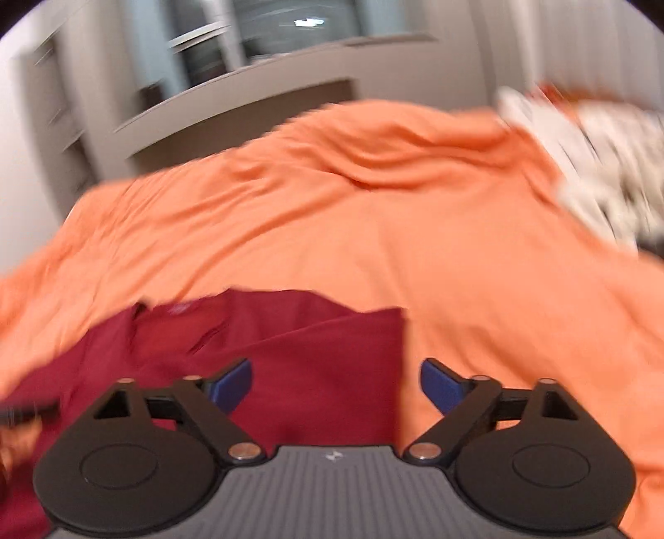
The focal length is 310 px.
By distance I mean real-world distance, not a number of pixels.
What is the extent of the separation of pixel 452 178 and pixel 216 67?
2.168 metres

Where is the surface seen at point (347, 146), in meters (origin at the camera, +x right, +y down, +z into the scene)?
(0.025, -0.311, 0.616)

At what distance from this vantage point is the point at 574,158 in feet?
1.275

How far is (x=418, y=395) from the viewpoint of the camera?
21.9 cm

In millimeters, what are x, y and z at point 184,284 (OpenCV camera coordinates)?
(-228, -9, 427)

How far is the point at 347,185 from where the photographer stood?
61.2 centimetres

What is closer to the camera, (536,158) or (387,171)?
(536,158)

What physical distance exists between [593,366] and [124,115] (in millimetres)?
2245

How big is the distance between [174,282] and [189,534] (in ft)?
1.550

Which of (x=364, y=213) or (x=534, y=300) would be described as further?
(x=364, y=213)

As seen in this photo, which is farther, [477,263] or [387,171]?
[387,171]

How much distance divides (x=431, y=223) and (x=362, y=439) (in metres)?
0.300

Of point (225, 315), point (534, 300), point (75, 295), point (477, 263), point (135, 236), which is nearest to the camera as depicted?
point (534, 300)

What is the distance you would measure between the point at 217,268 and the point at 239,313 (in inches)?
6.25

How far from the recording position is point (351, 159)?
2.039ft

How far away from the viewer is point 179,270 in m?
0.469

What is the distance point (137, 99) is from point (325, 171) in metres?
1.861

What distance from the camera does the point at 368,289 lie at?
12.88 inches

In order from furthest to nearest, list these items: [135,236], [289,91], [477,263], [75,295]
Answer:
[289,91]
[135,236]
[75,295]
[477,263]

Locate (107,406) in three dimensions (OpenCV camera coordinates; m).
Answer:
(-0.067, 0.034, 0.068)

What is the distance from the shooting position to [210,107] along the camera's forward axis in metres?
1.327

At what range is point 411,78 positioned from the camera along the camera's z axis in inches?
50.63

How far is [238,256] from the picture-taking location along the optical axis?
1.531 feet
